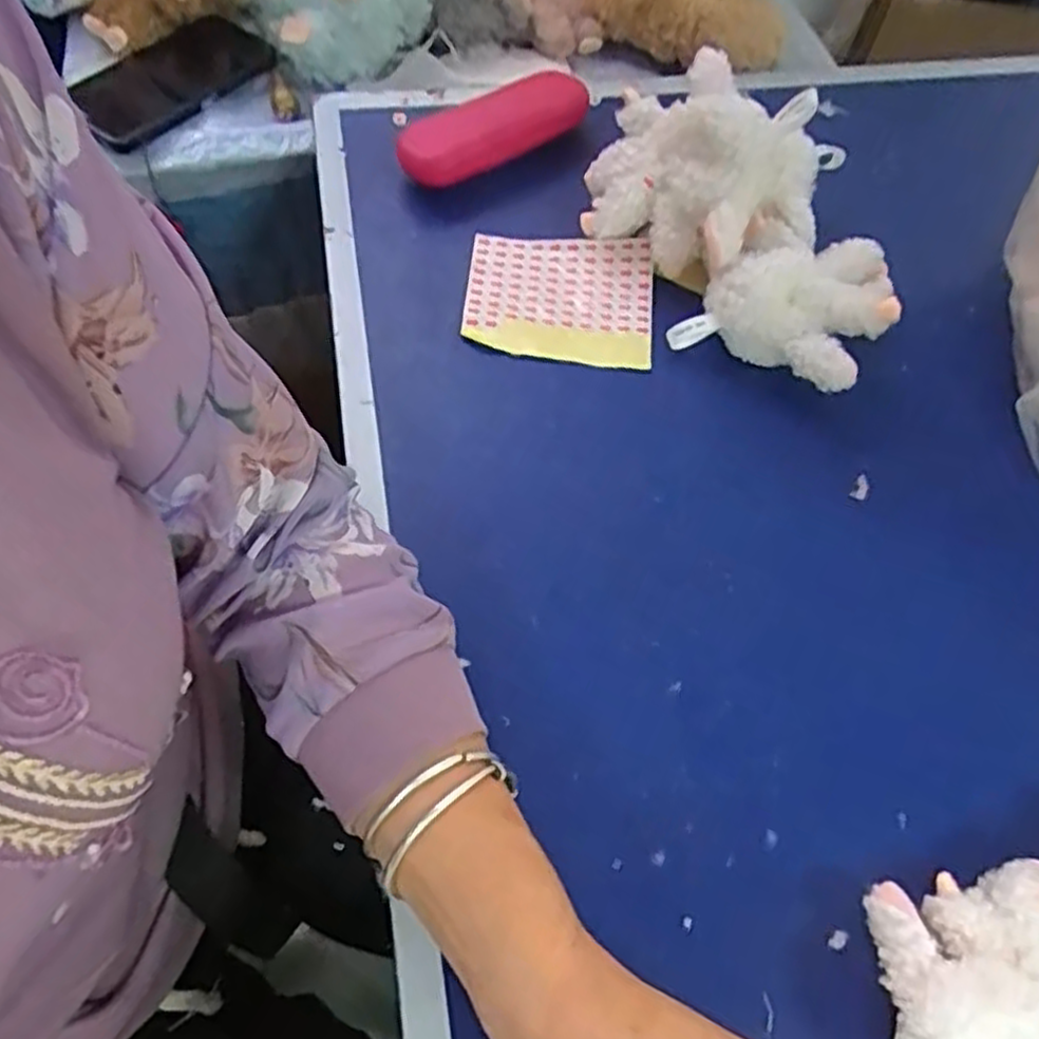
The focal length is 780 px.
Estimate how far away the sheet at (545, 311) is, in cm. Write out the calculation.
Endpoints: (463, 305), (652, 305)
Real span ≈ 12.3 cm
Span in the image = 652 − 463 = 189 px
Distance = focal length × real span / span in the image = 780 × 12.3 / 189 = 50.8 cm
